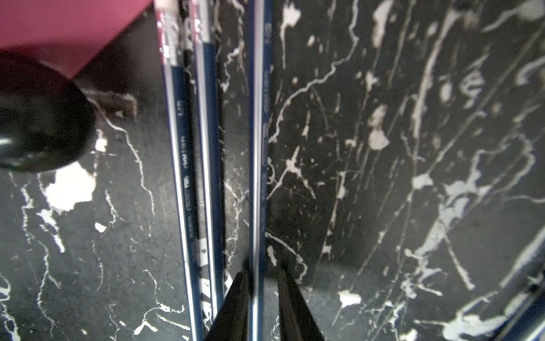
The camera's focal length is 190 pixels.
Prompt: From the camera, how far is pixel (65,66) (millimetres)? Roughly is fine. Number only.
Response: 68

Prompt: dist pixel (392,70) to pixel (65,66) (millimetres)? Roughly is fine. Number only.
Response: 112

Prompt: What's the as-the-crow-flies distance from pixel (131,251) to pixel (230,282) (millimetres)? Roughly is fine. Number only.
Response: 54

